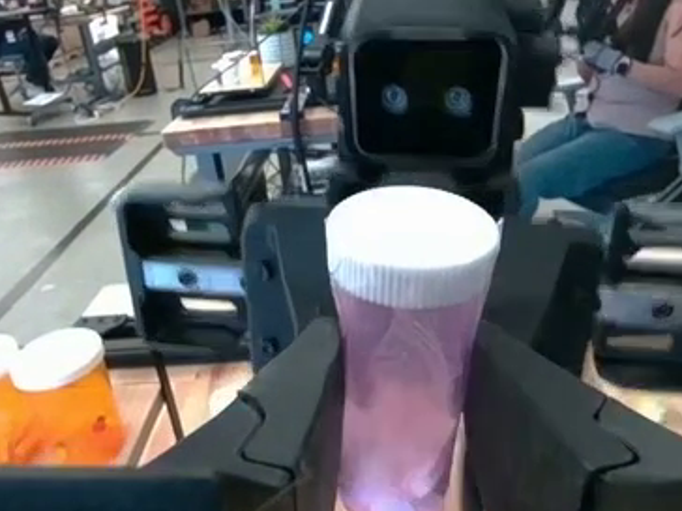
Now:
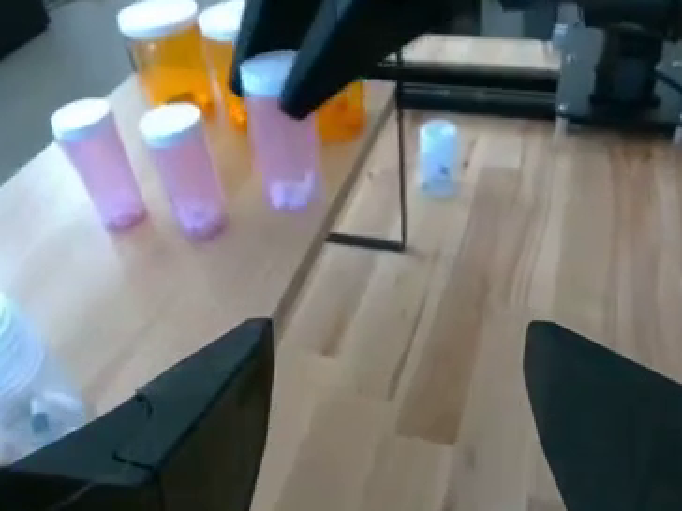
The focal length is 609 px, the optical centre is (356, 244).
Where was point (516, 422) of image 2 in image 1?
out of view
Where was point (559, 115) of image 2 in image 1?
hidden
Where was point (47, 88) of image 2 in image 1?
out of view
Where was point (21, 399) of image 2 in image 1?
out of view
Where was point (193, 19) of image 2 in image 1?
out of view
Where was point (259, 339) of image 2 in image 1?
on the gripper
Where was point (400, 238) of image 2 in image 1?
out of view
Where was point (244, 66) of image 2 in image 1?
out of view
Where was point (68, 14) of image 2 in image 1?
out of view
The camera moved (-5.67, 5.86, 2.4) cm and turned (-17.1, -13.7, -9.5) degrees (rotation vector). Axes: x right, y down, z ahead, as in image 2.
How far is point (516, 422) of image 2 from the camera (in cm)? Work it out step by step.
Match in image 1: out of view, so can't triangulate
Estimated depth: about 36.6 cm
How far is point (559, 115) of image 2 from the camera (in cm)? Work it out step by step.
Match in image 1: hidden, so can't triangulate
Estimated depth: about 58.5 cm
